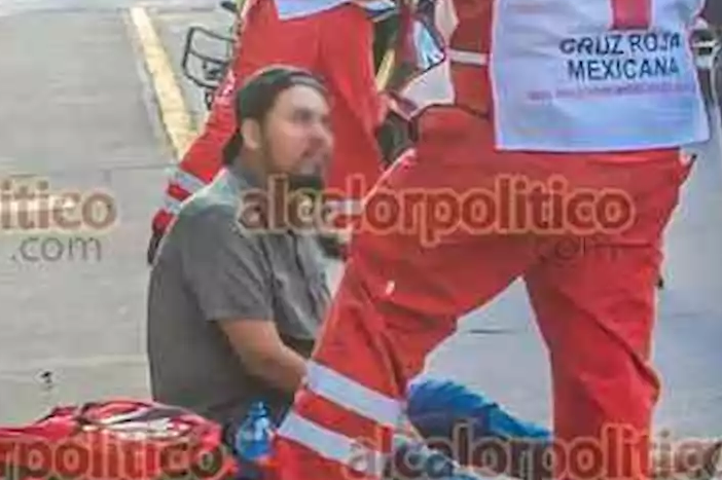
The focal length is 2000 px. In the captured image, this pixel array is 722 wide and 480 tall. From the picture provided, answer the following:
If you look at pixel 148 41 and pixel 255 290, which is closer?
pixel 255 290

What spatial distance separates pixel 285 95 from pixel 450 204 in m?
0.87

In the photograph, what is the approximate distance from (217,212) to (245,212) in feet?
0.21

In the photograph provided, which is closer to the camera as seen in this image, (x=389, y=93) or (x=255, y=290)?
(x=255, y=290)

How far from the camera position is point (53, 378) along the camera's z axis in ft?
20.3

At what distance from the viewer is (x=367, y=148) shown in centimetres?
697

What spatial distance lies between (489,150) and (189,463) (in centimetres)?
91

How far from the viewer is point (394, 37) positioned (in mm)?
8605

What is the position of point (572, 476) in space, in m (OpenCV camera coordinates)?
(0.43, 0.48, 4.02)

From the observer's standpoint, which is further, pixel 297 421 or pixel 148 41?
pixel 148 41

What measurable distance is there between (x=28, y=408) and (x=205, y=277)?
5.12 ft

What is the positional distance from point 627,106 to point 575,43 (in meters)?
0.16

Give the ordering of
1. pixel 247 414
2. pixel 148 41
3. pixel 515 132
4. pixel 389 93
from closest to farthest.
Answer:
pixel 515 132 → pixel 247 414 → pixel 389 93 → pixel 148 41

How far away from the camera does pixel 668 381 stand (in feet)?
19.4

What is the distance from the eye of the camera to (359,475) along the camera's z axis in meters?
4.06

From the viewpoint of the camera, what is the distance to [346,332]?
398 centimetres

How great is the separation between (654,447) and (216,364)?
113 cm

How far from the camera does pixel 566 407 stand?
401 centimetres

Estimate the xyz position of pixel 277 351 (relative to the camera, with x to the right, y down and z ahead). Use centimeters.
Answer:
(-19, 25, 448)

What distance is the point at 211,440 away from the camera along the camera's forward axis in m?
4.23

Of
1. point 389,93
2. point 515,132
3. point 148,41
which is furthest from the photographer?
point 148,41

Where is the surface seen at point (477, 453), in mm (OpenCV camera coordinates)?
(272, 498, 4649)

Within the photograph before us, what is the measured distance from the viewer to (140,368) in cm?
626
